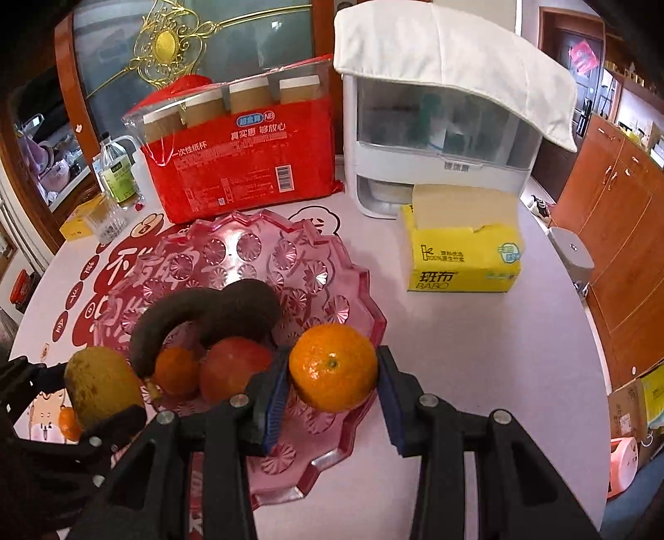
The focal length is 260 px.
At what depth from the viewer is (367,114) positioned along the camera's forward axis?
8.48 inches

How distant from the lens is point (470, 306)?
0.806ft

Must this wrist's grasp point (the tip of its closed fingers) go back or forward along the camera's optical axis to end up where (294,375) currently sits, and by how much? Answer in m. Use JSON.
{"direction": "back", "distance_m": 0.031}

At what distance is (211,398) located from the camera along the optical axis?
0.153 metres

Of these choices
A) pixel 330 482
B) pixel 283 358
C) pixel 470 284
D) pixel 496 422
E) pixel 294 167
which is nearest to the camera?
pixel 496 422

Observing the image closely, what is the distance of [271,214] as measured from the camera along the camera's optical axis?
0.241 meters

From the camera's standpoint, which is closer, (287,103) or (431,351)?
(431,351)

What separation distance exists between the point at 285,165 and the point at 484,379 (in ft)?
1.133

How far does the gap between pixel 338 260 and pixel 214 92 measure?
280 millimetres

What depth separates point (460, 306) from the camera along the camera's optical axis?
0.810ft

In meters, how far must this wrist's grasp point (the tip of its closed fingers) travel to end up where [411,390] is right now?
0.054

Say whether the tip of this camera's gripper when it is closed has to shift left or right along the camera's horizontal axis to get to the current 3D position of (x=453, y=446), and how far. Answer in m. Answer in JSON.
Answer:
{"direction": "right", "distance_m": 0.032}

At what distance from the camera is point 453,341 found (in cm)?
22.4

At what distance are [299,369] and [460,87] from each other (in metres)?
0.249

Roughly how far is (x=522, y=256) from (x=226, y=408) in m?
0.385

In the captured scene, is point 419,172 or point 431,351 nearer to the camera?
point 431,351

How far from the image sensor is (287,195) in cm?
34.7

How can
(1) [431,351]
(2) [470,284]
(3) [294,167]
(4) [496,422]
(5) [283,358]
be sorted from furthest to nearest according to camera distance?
(3) [294,167]
(2) [470,284]
(1) [431,351]
(5) [283,358]
(4) [496,422]

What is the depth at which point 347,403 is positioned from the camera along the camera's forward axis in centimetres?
9.3

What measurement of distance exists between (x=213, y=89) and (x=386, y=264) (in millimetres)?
323

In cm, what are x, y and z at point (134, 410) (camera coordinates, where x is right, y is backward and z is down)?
(-11.5, -9.9, 7.2)

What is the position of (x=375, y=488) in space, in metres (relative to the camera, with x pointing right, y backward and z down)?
(0.034, -0.151, 0.159)

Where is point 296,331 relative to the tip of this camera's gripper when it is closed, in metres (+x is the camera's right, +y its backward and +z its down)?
(-0.034, -0.098, 0.005)

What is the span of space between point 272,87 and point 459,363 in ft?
1.250

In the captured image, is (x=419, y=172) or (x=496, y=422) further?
(x=419, y=172)

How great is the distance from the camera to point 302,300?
0.231 m

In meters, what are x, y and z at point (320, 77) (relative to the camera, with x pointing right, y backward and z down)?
(-0.016, -0.246, -0.270)
